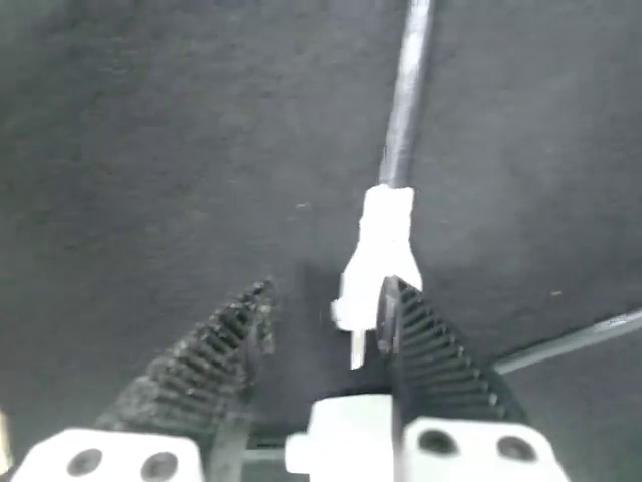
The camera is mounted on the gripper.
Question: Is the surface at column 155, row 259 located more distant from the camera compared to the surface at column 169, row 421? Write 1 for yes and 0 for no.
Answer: 1

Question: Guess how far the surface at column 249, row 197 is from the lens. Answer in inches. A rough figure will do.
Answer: 5

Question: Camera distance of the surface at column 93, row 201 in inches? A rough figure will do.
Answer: 5

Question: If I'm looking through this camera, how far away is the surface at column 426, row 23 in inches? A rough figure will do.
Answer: 4

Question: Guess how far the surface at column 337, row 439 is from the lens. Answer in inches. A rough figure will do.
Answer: 5

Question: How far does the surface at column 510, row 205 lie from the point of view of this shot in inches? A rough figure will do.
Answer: 5

